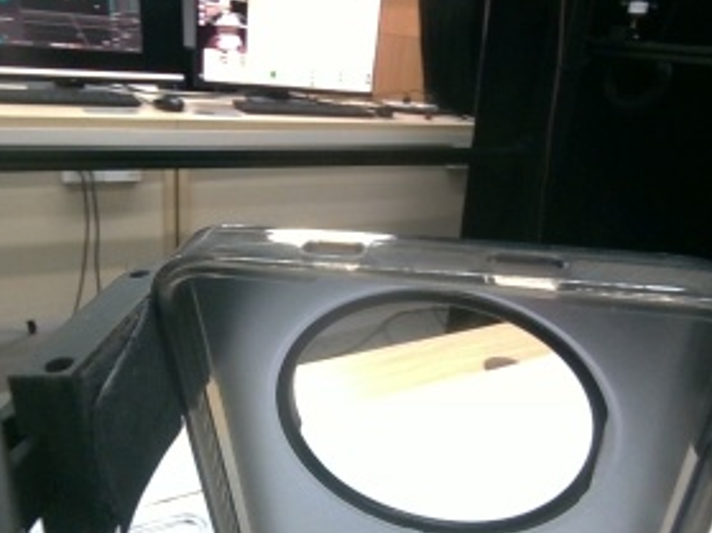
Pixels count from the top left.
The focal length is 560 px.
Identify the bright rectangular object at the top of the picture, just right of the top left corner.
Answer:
It is a computer monitor with a mostly white screen.
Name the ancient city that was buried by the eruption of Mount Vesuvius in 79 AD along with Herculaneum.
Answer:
Pompeii.
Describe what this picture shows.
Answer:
A clear-edged case with a large round opening is seen up close beside a dark gripper part, with a desk holding monitors and keyboards in the background.
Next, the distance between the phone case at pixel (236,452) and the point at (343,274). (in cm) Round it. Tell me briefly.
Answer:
4 centimeters or so.
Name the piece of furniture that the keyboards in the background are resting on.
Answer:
A desk.
